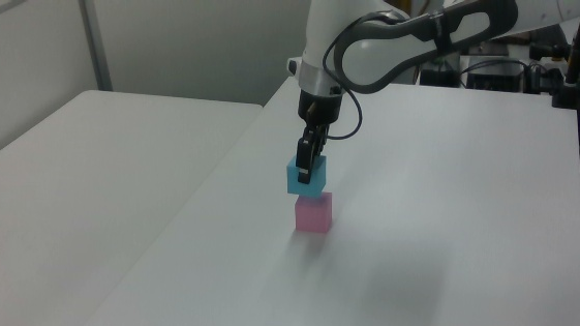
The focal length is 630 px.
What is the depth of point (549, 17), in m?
0.864
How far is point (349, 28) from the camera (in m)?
1.008
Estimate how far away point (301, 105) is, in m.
1.116
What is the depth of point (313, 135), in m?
1.121
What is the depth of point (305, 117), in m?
1.116
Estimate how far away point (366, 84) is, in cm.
94.3
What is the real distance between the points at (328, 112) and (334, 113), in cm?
1.4
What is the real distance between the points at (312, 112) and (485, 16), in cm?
33.3
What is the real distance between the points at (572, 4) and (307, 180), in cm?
51.1
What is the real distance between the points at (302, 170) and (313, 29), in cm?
25.7
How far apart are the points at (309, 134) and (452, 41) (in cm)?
31.0
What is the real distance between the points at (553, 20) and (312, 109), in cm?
39.1
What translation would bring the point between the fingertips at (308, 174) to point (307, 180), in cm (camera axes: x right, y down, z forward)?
-0.5, 1.5, -3.1
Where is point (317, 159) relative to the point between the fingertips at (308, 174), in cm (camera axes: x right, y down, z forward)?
1.9, -2.9, 0.7
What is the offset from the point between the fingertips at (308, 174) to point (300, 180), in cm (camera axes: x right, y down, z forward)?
-1.9, 1.5, -3.2
